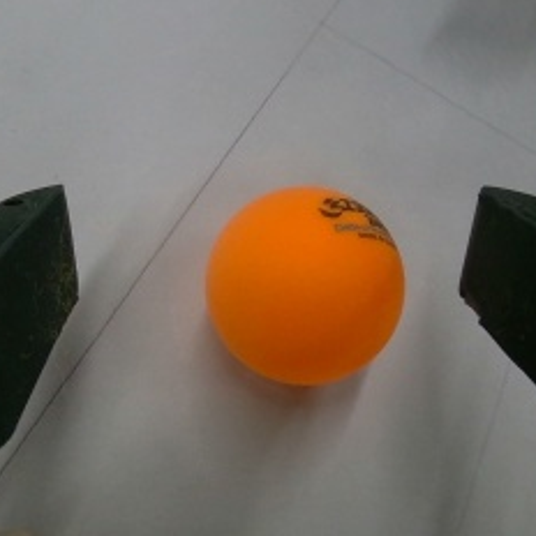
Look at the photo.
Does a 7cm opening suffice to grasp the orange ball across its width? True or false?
True.

